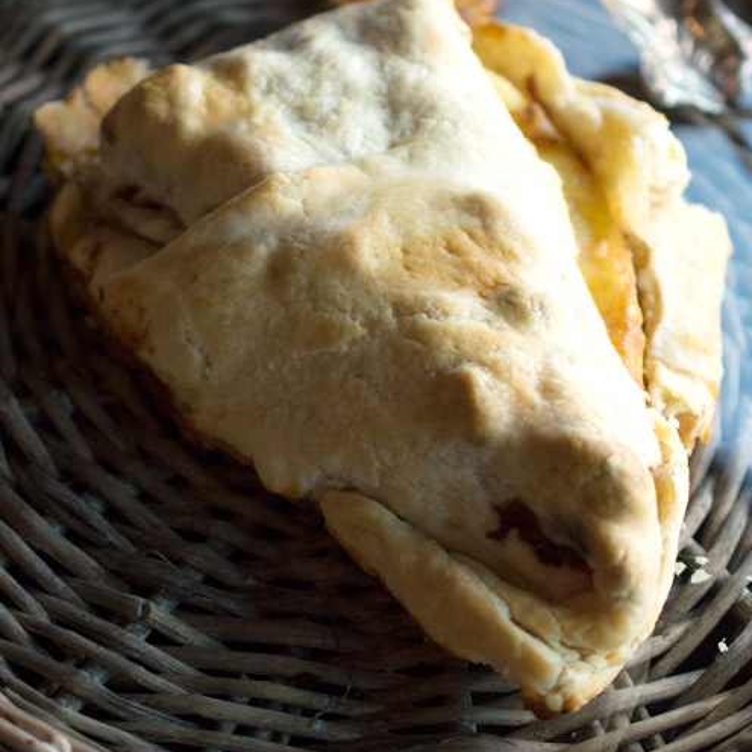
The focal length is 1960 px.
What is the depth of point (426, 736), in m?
0.40
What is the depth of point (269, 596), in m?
0.42
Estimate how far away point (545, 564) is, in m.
0.39
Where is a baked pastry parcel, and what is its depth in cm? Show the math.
Position in the image: (419, 308)
Endpoints: (115, 65), (673, 563)
Apparent span = sqrt((673 - 115)**2 + (563 - 65)**2) = 748 px
True span ~ 15.8 cm
Depth = focal length * true span / apparent span = 1960 * 15.8 / 748 = 41.4 cm
